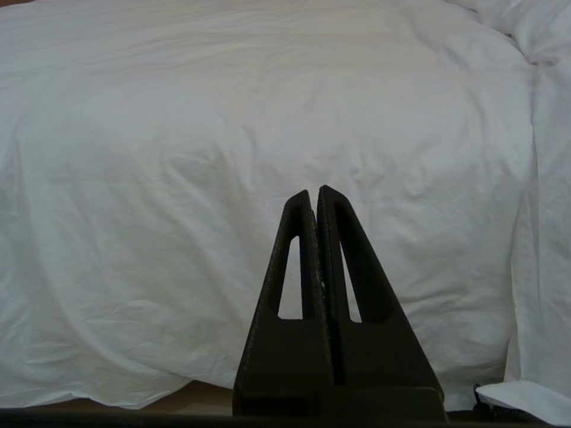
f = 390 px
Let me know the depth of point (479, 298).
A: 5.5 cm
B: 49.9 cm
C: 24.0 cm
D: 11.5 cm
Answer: B
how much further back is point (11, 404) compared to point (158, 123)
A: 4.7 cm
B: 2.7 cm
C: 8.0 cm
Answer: C
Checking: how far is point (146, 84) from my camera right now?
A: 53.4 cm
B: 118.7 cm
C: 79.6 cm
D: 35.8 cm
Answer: A
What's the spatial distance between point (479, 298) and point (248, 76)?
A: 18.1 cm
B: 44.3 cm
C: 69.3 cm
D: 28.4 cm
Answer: B
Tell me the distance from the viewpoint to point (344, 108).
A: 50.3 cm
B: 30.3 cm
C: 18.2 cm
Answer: A
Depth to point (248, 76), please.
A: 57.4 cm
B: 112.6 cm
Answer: A
